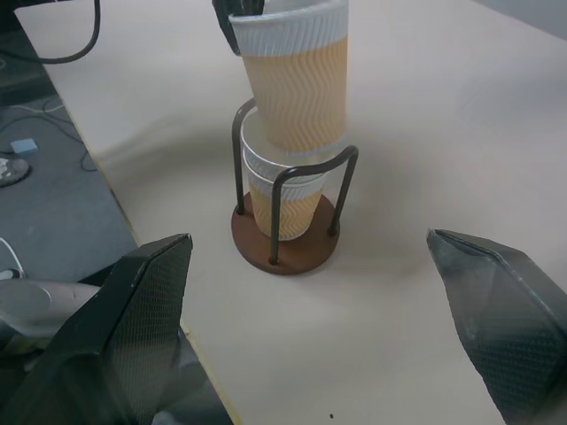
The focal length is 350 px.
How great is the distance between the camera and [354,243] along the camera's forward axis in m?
0.328

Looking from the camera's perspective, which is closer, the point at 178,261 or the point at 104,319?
the point at 104,319

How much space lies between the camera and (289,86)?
194 millimetres

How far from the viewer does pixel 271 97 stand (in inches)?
8.05

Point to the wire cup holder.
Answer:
(285, 242)

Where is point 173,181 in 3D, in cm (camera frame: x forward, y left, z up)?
(37.0, 11.1, 3.4)

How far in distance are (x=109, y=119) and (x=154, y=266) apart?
16.29 inches

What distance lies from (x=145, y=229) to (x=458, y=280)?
0.983 ft

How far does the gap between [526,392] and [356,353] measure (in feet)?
0.715

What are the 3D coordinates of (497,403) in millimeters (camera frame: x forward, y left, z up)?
(73, -46, -40)

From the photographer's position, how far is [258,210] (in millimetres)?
294

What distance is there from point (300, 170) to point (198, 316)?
148 mm

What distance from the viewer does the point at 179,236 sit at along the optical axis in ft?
0.314

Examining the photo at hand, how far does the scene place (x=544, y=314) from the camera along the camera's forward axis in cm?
6.1

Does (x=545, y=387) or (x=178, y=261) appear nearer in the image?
(x=545, y=387)

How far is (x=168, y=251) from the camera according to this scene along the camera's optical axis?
8.4 centimetres

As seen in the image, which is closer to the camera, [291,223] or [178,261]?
[178,261]

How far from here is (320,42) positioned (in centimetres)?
17.7
